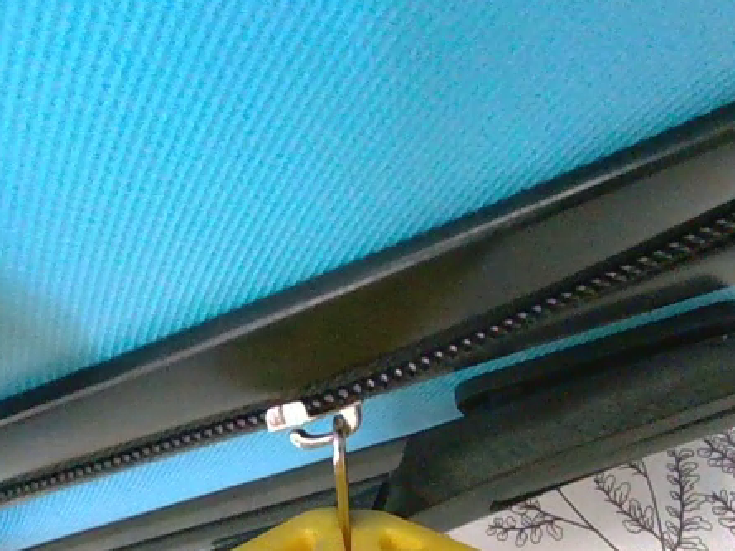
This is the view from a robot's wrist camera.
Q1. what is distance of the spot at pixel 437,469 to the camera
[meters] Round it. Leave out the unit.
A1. 0.09

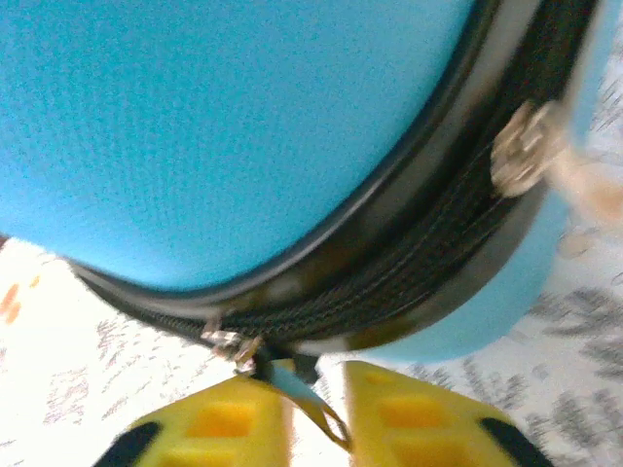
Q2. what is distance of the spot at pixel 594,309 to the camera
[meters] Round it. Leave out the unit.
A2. 0.13

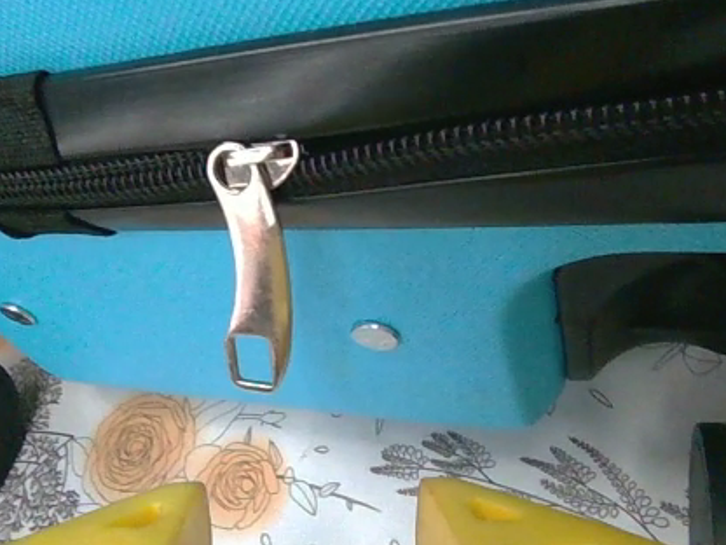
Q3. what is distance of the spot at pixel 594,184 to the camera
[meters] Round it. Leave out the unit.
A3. 0.09

